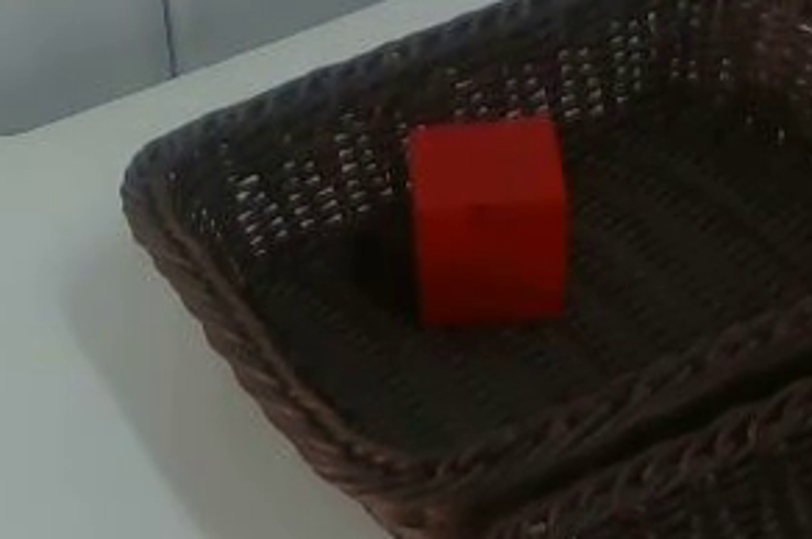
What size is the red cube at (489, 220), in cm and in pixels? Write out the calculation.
Actual size ≈ 6.7 cm
Opposite edges: (482, 124), (497, 320)
Size in the image = √((497 − 482)² + (320 − 124)²) = 197 px
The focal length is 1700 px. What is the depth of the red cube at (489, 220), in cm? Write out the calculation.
Distance from the camera = focal length × actual size / size in the image = 1700 × 6.7 / 197 = 57.8 cm
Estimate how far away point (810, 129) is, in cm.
63.6
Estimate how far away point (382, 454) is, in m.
0.484
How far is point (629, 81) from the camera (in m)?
0.650
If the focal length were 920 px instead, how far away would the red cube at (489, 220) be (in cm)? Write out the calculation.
Distance from the camera = focal length × actual size / size in the image = 920 × 6.7 / 197 = 31.3 cm
